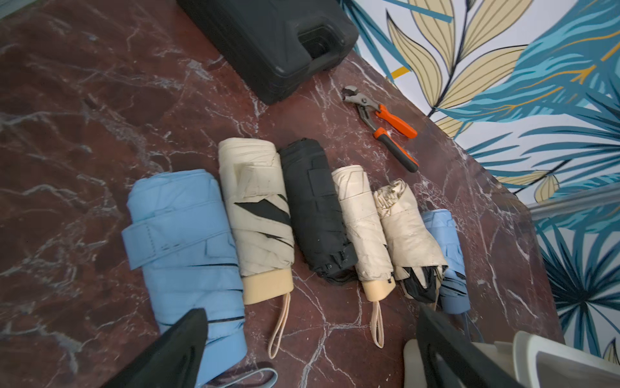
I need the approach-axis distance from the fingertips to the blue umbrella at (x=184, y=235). roughly 8.1 cm
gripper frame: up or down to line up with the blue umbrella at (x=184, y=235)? down
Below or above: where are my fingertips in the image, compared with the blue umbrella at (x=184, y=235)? below
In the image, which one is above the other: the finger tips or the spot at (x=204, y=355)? the finger tips
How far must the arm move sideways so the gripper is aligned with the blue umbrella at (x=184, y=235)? left by 10.2 cm
